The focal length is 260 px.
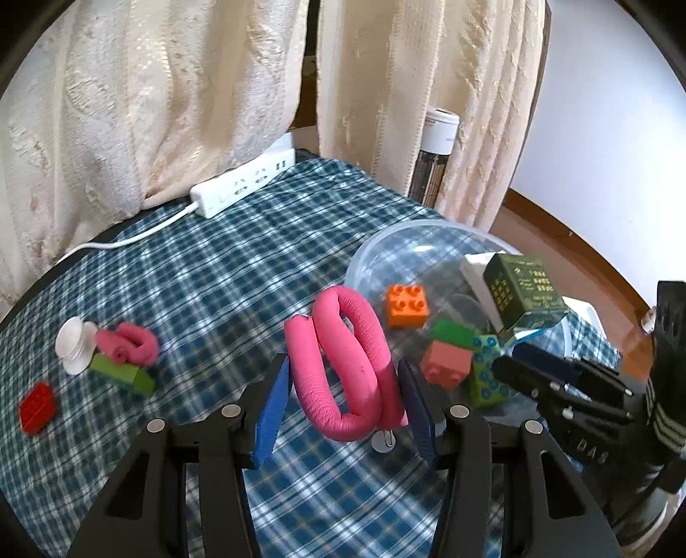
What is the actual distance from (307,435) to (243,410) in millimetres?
103

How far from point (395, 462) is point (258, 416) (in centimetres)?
12.4

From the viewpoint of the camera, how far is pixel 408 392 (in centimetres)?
9.9

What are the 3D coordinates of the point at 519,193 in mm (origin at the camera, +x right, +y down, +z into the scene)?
(1638, -909, 1951)

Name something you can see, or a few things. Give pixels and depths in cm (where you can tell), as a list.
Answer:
- white power strip [242, 189]: 34.6 cm
- white suction cup [73, 346]
- red brick [37, 407]
- green brick [122, 374]
- folded pink foam roller [343, 369]: 11.0 cm
- cream curtain [150, 99]

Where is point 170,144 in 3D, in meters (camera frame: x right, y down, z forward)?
(-0.268, -0.226, 0.297)

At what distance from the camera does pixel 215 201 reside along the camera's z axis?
0.313 metres

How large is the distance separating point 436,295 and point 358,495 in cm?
19.2

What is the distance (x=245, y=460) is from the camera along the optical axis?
6.3 centimetres

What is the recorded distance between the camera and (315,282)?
252 mm

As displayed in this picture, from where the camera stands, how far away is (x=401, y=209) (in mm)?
348

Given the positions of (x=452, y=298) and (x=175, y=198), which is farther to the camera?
(x=175, y=198)

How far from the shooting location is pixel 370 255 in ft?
0.807

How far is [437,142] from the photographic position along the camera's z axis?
49.2 centimetres

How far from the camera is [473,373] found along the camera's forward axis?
0.592 feet

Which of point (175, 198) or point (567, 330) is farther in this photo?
point (175, 198)

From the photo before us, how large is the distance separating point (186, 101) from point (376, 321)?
0.419 meters

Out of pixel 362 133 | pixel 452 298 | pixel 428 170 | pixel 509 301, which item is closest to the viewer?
pixel 509 301
